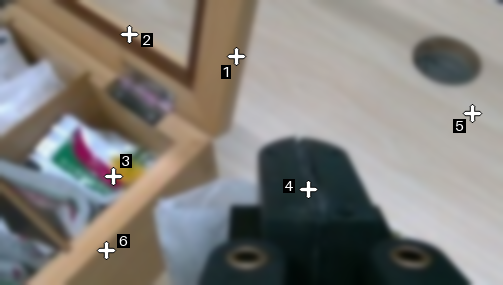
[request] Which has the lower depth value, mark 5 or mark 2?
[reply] mark 2
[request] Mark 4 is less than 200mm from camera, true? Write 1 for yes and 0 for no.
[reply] 1
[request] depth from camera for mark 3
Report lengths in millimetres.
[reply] approx. 241mm
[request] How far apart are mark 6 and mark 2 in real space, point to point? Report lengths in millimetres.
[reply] approx. 111mm
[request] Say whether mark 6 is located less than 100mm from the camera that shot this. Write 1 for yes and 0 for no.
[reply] 0
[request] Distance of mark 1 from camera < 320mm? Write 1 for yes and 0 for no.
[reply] 1
